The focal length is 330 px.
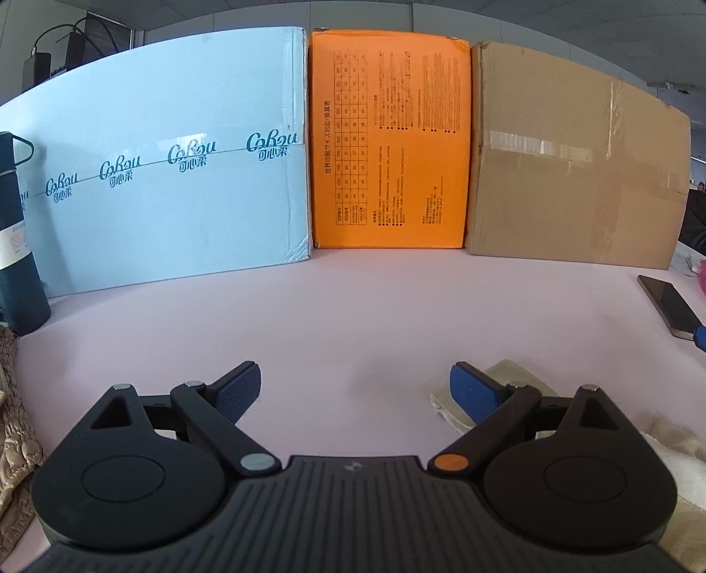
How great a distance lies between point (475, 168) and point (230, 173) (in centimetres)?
28.4

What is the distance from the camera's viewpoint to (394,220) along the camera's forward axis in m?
0.415

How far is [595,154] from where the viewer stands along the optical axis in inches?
12.75

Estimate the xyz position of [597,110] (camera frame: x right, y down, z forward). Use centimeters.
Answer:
(32.0, -23.3, 29.7)

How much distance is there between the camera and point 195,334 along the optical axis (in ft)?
0.832

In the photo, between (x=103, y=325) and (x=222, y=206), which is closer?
(x=103, y=325)

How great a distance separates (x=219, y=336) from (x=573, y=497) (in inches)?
10.13

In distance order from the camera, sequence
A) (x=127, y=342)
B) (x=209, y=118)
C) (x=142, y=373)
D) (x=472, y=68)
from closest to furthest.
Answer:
(x=142, y=373) < (x=127, y=342) < (x=209, y=118) < (x=472, y=68)

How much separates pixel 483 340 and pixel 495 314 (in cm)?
4.6

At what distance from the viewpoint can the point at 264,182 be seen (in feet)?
1.099

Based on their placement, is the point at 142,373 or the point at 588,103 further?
the point at 588,103

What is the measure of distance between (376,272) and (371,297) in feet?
0.198

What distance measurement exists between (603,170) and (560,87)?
128 millimetres

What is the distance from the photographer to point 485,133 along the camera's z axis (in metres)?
0.335

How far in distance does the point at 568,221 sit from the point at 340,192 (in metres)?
0.309

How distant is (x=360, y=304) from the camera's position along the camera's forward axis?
297 mm

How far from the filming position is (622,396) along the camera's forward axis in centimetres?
16.9

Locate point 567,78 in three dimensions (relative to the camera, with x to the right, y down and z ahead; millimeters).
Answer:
(269, -264, 287)

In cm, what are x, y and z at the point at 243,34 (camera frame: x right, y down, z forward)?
(-11.5, -26.5, 25.4)

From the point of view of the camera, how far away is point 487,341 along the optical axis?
0.241m

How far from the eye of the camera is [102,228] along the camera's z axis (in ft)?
0.969

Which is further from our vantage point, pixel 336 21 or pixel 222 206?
pixel 336 21

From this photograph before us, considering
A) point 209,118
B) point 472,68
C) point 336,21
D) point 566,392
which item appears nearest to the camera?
point 566,392
